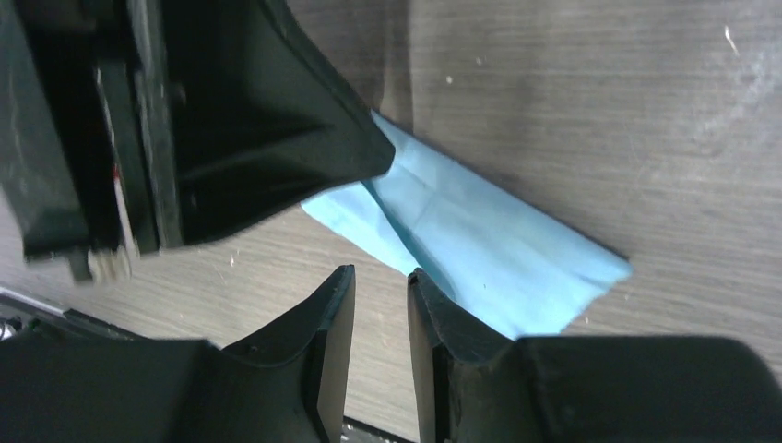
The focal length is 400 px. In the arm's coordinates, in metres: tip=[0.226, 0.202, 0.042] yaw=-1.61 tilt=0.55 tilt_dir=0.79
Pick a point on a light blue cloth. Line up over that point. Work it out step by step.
Light blue cloth: pixel (427, 216)
Where the gripper would land: (409, 234)
Offset right in the image ~ 0.008 m
Offset up in the image ~ 0.011 m
Image right, in the arm's axes = (cos(yaw), sin(yaw)) = (cos(-1.61), sin(-1.61)) = (-0.039, -0.999)
Image up, in the arm's axes = (-sin(yaw), cos(yaw)) = (0.999, -0.039)
Move = offset right * image right + offset up * image up = 0.008 * (-0.039, -0.999) + 0.011 * (0.999, -0.039) = (0.011, -0.008) m
Target = tip + move = (0.226, 0.202) + (0.011, -0.008) = (0.237, 0.194) m
Distance to move = sqrt(0.011**2 + (-0.008)**2) = 0.014 m
Lined up before the move (within 0.02 m)? 0.014 < 0.02, so yes
